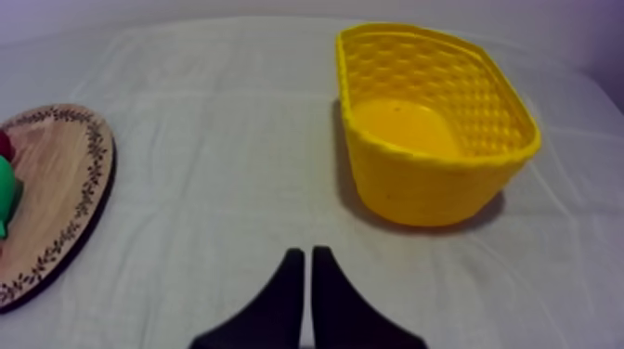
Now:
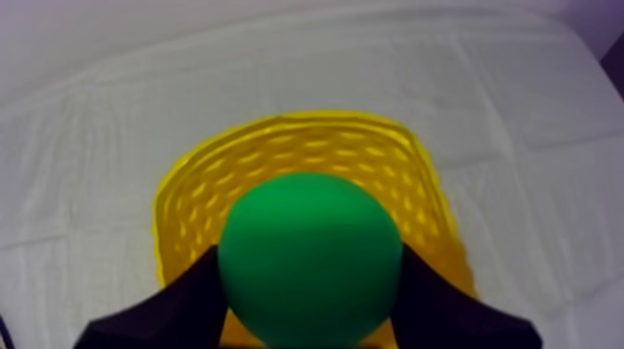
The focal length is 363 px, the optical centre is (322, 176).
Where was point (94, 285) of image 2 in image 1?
[227, 125]
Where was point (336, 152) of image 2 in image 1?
[434, 67]
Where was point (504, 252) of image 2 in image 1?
[540, 168]
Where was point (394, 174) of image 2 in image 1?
[469, 83]
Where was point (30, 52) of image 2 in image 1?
out of view
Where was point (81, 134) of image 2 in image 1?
[232, 51]
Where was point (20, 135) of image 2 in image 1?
[171, 44]
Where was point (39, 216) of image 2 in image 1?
[182, 85]
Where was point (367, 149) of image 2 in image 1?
[454, 67]
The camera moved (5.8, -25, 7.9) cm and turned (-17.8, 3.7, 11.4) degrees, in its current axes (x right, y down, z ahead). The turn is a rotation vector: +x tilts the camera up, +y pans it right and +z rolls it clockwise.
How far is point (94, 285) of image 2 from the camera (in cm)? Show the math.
In image 1: (227, 125)
Lens distortion: too large to triangulate
Estimated depth ≈ 27.5 cm
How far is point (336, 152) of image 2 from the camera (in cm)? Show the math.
In image 1: (434, 67)
Lens distortion: too large to triangulate
Estimated depth ≈ 26.7 cm
